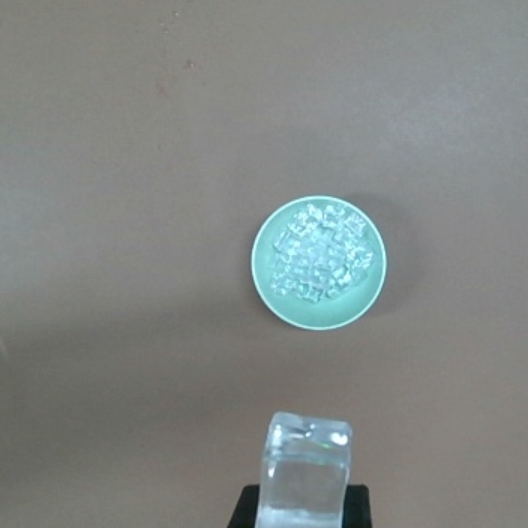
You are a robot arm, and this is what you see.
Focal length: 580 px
- the green bowl observed depth: 599 mm
- the green bowl width estimate: 135 mm
